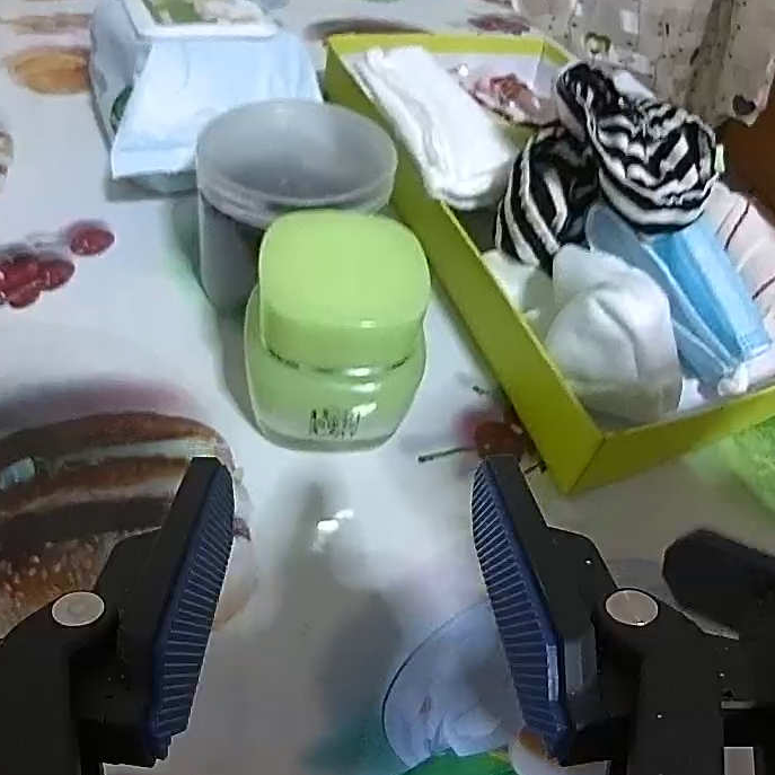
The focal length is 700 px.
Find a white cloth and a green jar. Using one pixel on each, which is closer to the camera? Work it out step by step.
White cloth: pixel (460, 151), depth ~ 27.3 cm
Green jar: pixel (335, 319), depth ~ 17.8 cm
Compare the depths: 17.8 < 27.3
Answer: green jar
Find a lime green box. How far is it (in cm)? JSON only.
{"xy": [579, 452], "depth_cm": 20.3}
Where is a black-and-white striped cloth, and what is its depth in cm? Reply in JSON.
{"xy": [661, 161], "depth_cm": 25.2}
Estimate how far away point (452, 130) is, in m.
0.283
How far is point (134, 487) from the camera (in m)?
0.200
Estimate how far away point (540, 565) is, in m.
0.087
